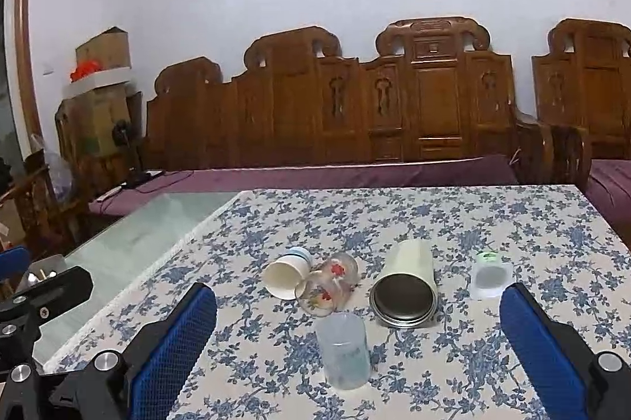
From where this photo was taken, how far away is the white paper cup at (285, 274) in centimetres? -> about 54.3 cm
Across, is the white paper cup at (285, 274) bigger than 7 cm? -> yes
